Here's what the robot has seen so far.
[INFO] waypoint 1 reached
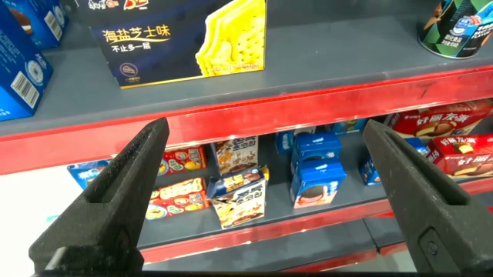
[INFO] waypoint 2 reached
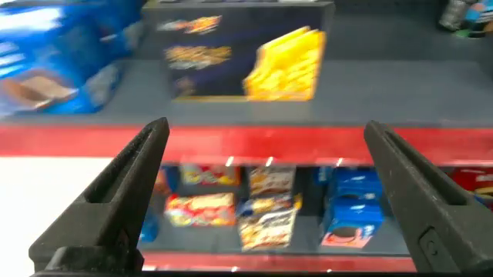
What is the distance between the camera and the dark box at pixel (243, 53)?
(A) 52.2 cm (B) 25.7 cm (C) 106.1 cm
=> (B)
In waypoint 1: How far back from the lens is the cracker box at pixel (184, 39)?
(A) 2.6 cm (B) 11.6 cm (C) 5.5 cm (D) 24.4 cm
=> (D)
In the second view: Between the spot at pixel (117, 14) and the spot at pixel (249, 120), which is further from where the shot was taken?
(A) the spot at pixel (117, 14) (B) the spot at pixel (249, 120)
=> (A)
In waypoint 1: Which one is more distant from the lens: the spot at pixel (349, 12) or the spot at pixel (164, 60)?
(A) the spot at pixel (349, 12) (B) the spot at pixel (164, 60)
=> (A)
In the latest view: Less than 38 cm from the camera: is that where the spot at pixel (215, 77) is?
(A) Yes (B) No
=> (A)
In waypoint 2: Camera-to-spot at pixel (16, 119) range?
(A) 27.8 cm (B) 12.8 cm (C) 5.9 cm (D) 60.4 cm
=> (A)
